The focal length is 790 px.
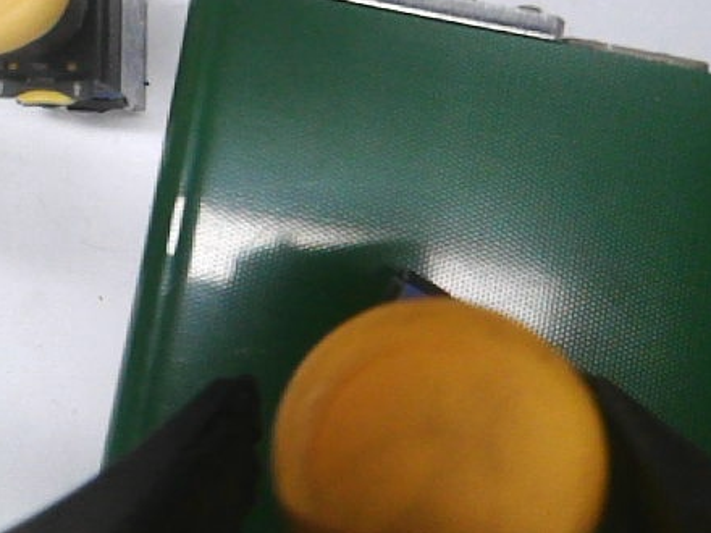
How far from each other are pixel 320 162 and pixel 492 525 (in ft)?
0.29

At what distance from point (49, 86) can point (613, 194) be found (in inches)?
5.29

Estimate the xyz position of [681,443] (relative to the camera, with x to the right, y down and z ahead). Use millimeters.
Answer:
(41, 22, 98)

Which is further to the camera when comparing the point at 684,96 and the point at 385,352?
the point at 684,96

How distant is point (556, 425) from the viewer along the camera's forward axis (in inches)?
4.08

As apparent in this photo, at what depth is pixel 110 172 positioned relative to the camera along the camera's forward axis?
0.23 meters

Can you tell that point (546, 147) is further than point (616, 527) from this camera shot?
Yes

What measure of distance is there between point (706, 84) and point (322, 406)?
0.11 m

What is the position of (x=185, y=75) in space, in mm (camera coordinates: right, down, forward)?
(-36, -40, 169)

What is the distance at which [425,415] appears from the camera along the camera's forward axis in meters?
0.10

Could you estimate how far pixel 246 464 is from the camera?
0.12 meters

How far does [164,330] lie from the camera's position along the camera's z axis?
164mm

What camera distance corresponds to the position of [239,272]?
0.539 ft

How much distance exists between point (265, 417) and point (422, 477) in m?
0.07

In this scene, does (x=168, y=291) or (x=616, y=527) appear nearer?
(x=616, y=527)

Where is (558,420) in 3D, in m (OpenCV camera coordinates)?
(0.027, 0.020, 0.104)

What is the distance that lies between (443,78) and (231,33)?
4.5cm

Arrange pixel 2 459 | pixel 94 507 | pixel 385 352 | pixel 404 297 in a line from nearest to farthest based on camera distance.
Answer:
pixel 94 507 < pixel 385 352 < pixel 404 297 < pixel 2 459

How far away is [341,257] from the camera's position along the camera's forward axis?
16.4 centimetres

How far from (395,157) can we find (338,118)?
0.01 metres

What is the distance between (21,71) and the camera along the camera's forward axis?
0.20 meters

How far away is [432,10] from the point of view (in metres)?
0.16

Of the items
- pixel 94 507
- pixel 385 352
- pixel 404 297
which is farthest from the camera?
pixel 404 297
